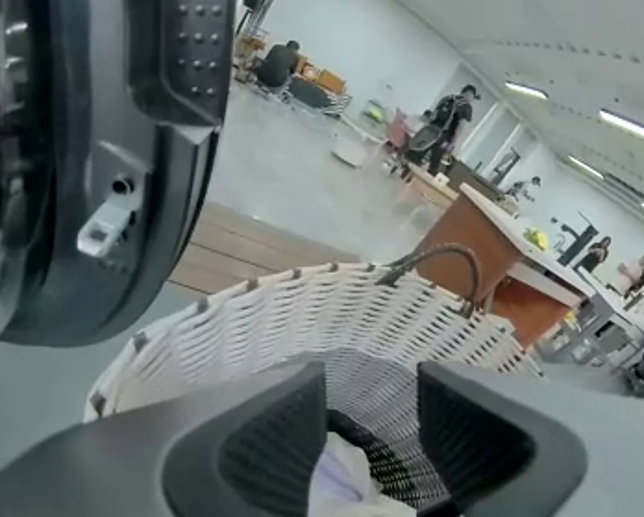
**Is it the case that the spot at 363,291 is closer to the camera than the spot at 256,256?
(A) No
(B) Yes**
B

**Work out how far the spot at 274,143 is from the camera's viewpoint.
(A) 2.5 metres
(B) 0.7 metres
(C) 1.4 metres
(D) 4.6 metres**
A

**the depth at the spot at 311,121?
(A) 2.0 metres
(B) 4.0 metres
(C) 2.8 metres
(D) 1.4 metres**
B

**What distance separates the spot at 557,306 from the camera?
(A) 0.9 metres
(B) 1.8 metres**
A

